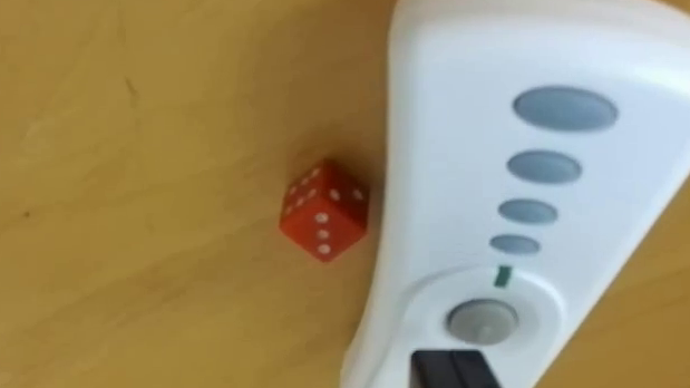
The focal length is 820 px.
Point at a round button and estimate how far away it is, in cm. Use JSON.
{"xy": [484, 321], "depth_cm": 17.7}
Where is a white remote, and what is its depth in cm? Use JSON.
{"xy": [465, 178], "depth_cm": 15.2}
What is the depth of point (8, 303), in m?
0.244
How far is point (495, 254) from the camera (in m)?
0.163
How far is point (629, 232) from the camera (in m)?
0.158
